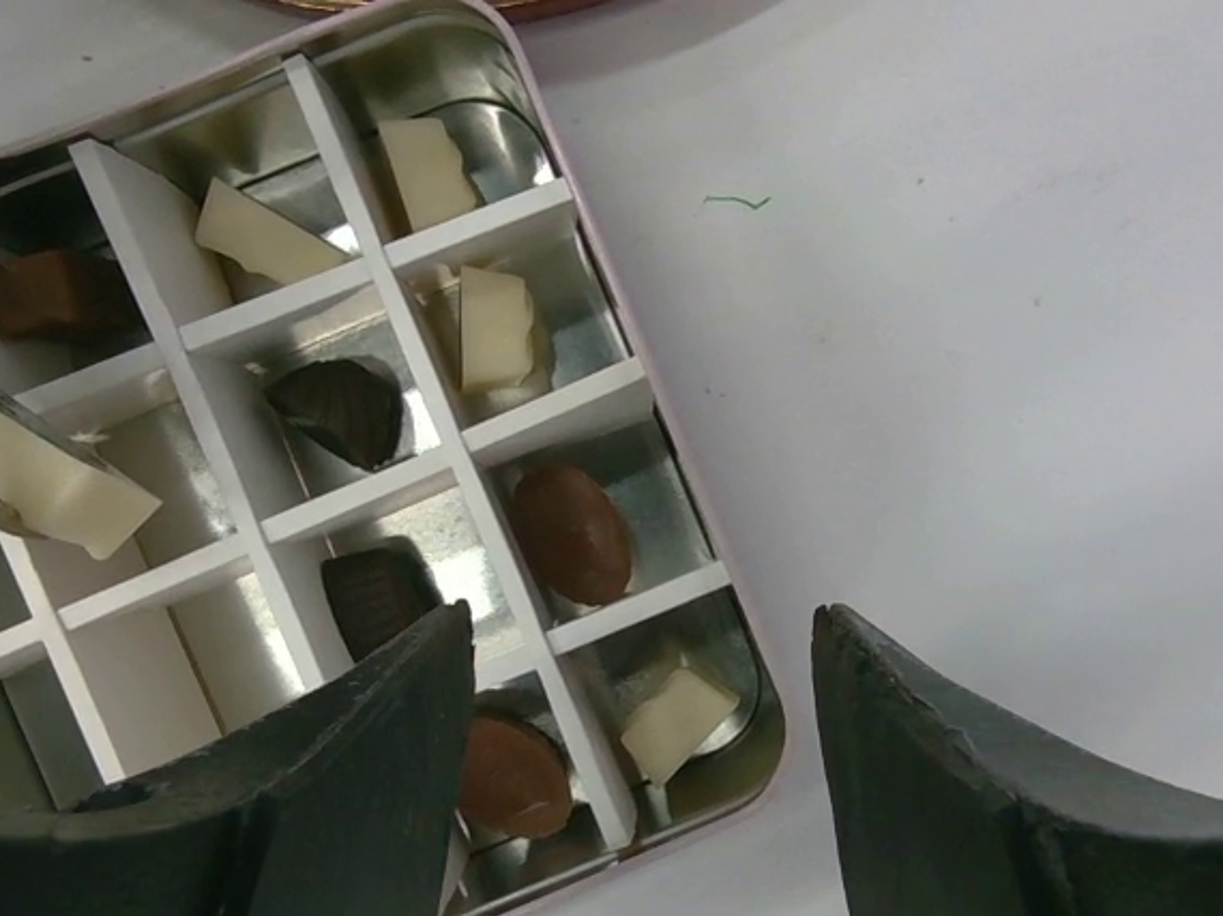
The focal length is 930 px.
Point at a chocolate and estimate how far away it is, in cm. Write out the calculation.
Pixel: (335, 397)
Opposite edges: (288, 373), (397, 439)
Span in pixels = √((397 - 288)² + (439 - 373)²) = 127 px
Physical span ≈ 2.8 cm
Distance = focal length · physical span / span in pixels = 930 · 2.8 / 127 = 20.5 cm
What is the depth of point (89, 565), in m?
0.201
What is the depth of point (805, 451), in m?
0.245
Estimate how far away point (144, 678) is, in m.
0.206
